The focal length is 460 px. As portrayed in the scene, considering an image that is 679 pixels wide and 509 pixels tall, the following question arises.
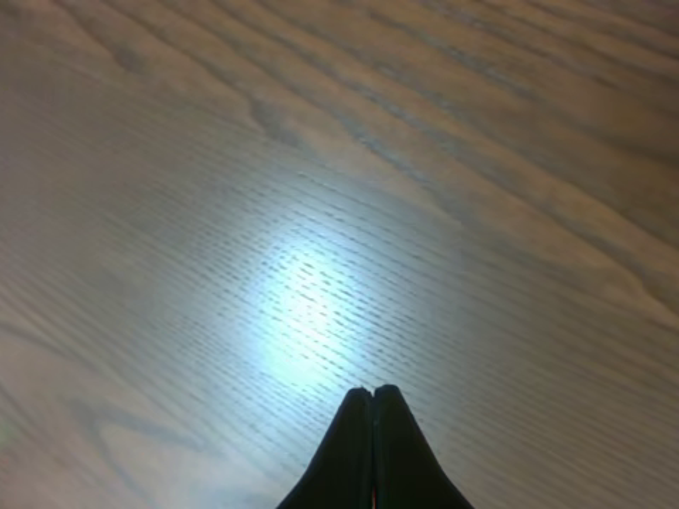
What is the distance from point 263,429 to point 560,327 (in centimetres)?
16.1

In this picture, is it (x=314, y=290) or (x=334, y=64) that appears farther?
(x=314, y=290)

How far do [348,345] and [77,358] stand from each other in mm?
184

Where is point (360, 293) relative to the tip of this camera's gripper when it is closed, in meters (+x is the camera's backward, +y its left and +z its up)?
(-0.115, -0.004, 0.017)

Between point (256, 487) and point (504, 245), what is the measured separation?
0.195m

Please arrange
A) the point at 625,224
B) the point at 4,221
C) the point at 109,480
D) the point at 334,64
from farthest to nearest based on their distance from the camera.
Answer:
the point at 109,480 → the point at 4,221 → the point at 334,64 → the point at 625,224

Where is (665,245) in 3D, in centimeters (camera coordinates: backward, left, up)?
(-15.9, -11.9, 0.3)

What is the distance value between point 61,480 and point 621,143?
39.6cm

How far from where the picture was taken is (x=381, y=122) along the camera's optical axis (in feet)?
0.615

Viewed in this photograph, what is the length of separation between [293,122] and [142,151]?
87 millimetres

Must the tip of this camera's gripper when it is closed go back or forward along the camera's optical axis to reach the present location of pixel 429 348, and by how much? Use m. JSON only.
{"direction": "forward", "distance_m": 0.108}

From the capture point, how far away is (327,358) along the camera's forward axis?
22.4 centimetres

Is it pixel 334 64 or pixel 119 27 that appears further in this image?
pixel 119 27

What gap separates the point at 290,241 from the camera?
216mm

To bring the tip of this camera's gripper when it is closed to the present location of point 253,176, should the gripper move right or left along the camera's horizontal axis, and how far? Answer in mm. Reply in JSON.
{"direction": "left", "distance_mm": 45}

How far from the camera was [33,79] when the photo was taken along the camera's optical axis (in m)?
0.251

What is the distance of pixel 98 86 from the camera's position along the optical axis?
237mm

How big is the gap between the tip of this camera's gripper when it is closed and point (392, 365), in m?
0.120

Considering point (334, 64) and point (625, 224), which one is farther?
point (334, 64)

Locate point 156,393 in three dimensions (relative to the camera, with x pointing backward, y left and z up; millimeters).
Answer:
(-275, 107, -82)

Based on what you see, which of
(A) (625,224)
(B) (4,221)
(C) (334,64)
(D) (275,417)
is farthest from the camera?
(B) (4,221)

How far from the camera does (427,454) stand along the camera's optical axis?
0.065 meters

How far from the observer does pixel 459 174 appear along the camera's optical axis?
181 mm

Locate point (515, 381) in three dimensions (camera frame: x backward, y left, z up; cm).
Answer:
(-19.2, -7.5, -5.4)

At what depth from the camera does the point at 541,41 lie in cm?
15.9

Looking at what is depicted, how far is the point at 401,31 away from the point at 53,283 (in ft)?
0.810

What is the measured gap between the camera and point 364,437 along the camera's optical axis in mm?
71
